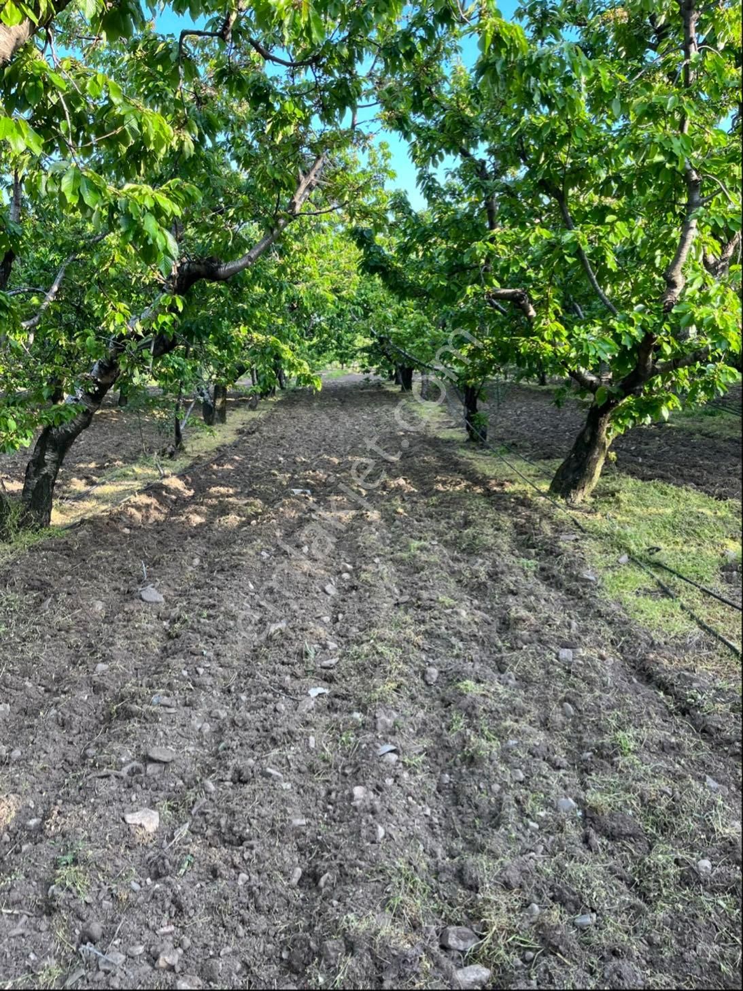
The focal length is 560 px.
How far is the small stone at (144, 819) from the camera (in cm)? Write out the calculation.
Edges: (124, 819), (159, 819)
Actual size ≈ 16.3 cm
Size in pixels = 159 − 124 = 35 px
Depth = focal length × actual size ÷ size in pixels = 560 × 16.3 ÷ 35 = 260.8 cm
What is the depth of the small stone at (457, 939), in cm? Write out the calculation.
Edges: (440, 939), (479, 939)
Actual size ≈ 14.6 cm
Size in pixels = 479 − 440 = 39 px
Depth = focal length × actual size ÷ size in pixels = 560 × 14.6 ÷ 39 = 209.6 cm
